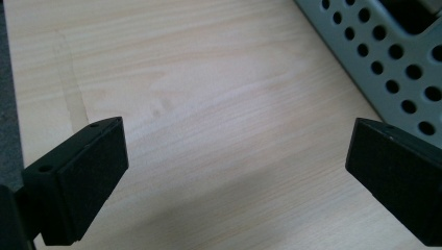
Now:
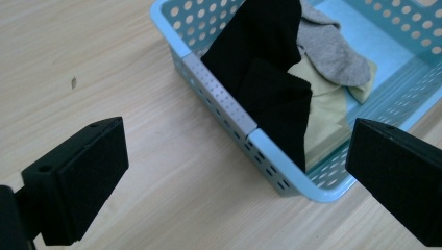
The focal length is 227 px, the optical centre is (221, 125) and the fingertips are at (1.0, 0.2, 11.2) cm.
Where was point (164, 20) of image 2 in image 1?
out of view
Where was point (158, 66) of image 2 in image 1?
out of view
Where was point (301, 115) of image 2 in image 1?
out of view
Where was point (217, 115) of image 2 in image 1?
[331, 25]
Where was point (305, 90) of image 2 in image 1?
out of view
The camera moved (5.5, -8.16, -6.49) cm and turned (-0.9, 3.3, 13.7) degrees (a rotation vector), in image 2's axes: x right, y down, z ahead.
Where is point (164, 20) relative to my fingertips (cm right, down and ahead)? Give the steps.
Match in image 1: out of view, so can't triangulate
Depth ~ 19.0 cm
Right of the camera = (x - centre x) * depth / focal length = (164 - 221) * 19.0 / 227 = -4.8 cm
Down from the camera = (y - centre y) * depth / focal length = (20 - 125) * 19.0 / 227 = -8.8 cm
From the fingertips = (right, down, depth) - fingertips = (-4.8, -8.8, 19.0) - (1.0, 0.2, 11.2) = (-5.8, -9.0, 7.8) cm
Between the fingers? no
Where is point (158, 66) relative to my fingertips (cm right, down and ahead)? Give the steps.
Match in image 1: out of view, so can't triangulate
Depth ~ 27.2 cm
Right of the camera = (x - centre x) * depth / focal length = (158 - 221) * 27.2 / 227 = -7.5 cm
Down from the camera = (y - centre y) * depth / focal length = (66 - 125) * 27.2 / 227 = -7.1 cm
From the fingertips = (right, down, depth) - fingertips = (-7.5, -7.1, 27.2) - (1.0, 0.2, 11.2) = (-8.5, -7.3, 16.0) cm
Between the fingers? no
